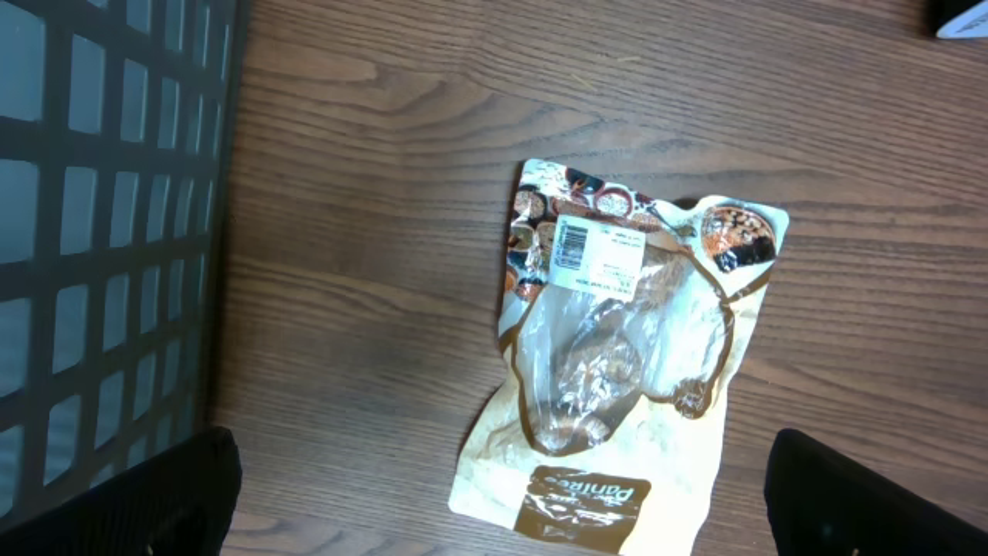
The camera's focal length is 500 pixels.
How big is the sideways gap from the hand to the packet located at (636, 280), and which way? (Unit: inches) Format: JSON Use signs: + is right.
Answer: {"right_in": 3.1}
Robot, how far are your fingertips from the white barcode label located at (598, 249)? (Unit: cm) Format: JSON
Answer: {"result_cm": 19.5}
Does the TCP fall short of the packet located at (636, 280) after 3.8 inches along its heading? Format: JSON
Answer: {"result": true}
